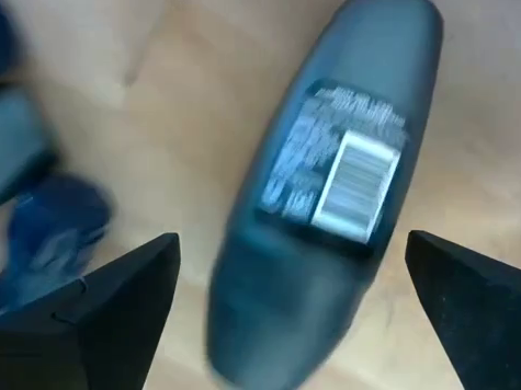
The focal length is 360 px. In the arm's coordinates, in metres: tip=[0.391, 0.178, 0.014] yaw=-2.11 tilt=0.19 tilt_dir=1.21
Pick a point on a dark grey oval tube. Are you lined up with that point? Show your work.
Dark grey oval tube: at (346, 183)
Spot straight below the gripper: (302, 251)
Offset right in the image ≈ 0.010 m
Offset up in the image ≈ 0.028 m
Image right, in the arm's axes = (cos(yaw), sin(yaw)) = (cos(-2.11), sin(-2.11)) = (-0.513, -0.858)
Image up, in the arm's axes = (-sin(yaw), cos(yaw)) = (0.858, -0.513)
Move = offset right · image right + offset up · image up = 0.010 · (-0.513, -0.858) + 0.028 · (0.858, -0.513) = (0.019, -0.023) m
Target = tip + move = (0.391, 0.178) + (0.019, -0.023) = (0.410, 0.155) m
Length of the move = √(0.019² + (-0.023)²) = 0.030 m
Lined up (within 0.02 m)? 0.030 ≥ 0.02, so no
